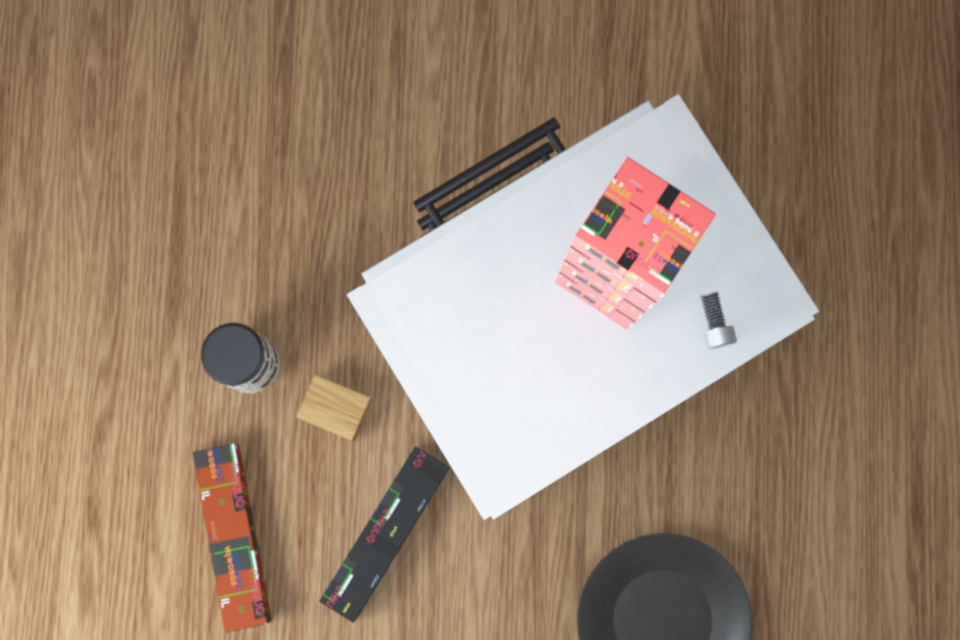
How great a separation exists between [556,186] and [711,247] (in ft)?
0.445

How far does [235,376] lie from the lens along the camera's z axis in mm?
1431

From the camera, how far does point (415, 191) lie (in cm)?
158.0

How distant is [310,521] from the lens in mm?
1535

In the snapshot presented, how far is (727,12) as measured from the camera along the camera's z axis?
1607 mm

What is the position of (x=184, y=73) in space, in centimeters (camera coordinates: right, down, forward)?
(-33.9, -28.3, 159.4)

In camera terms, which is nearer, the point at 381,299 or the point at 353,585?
the point at 381,299

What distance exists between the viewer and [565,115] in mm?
1591

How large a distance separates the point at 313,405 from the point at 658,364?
0.517 meters

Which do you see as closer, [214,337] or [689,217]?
[689,217]

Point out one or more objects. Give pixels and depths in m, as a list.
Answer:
- box (384, 534): 1.495 m
- bolt (716, 323): 1.105 m

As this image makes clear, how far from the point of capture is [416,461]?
1505 mm

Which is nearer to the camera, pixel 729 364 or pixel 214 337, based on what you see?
pixel 729 364

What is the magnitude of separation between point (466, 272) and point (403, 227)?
1.506 feet

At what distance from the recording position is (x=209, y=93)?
1591 mm

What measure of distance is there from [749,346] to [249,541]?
25.09 inches

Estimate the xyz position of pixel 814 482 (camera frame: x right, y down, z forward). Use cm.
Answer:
(37.2, 18.1, 154.5)

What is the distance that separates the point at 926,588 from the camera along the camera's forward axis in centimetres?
153.2
